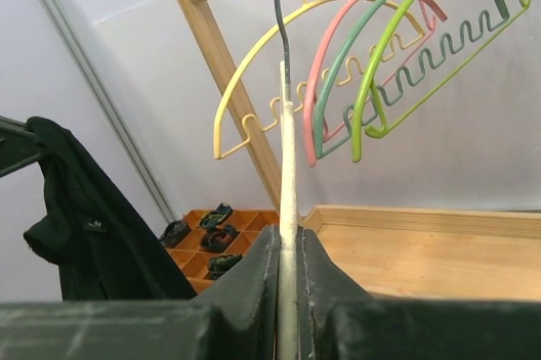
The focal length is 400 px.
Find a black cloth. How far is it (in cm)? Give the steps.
Position in the image: (109, 256)
Edge pixels: (43, 258), (124, 198)
Apparent size = sqrt((124 - 43)^2 + (258 - 198)^2) = 101 px
True size ≈ 7.8 cm
Distance from the camera = focal length * true size / apparent size = 400 * 7.8 / 101 = 30.9 cm
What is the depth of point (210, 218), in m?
1.08
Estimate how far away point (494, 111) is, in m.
0.74
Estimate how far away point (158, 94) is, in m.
1.02
